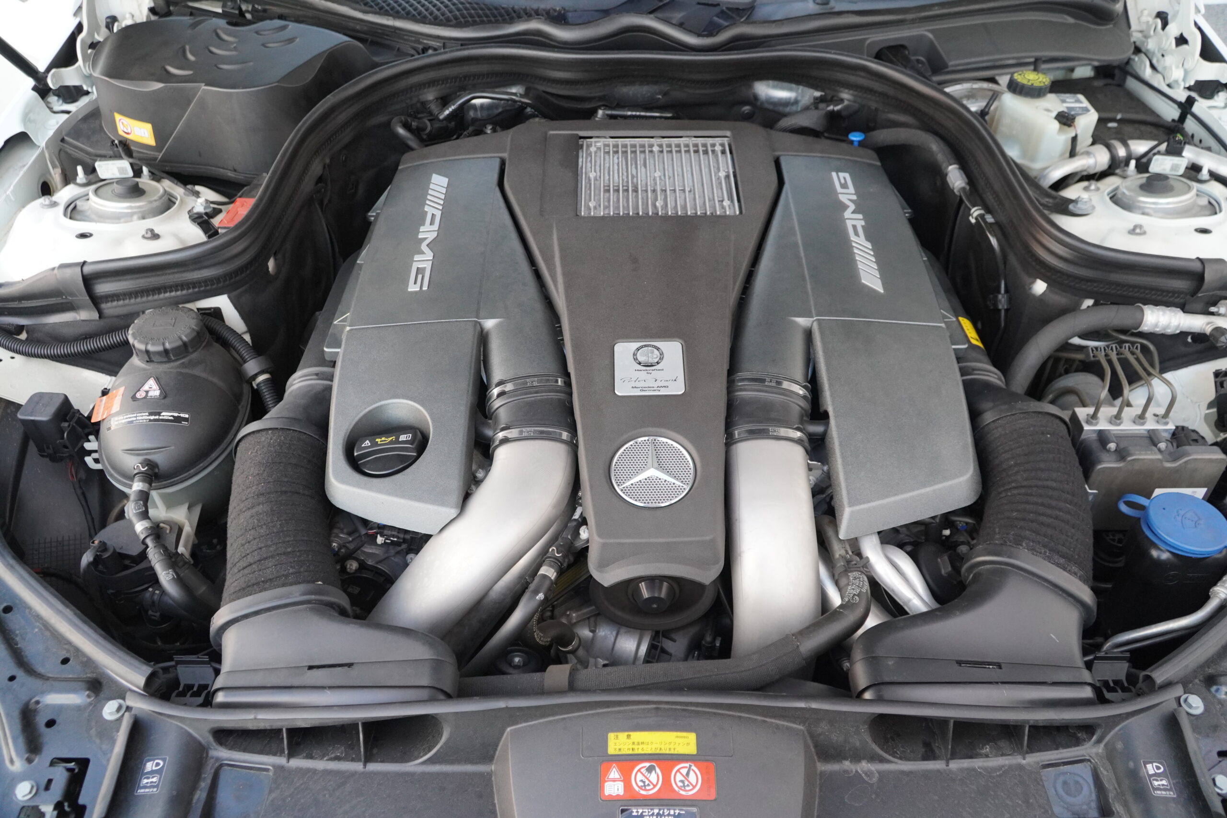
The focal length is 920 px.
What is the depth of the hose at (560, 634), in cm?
86.8
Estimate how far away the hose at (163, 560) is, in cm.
82.0
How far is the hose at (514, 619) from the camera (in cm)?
82.2
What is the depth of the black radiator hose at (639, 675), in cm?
78.7
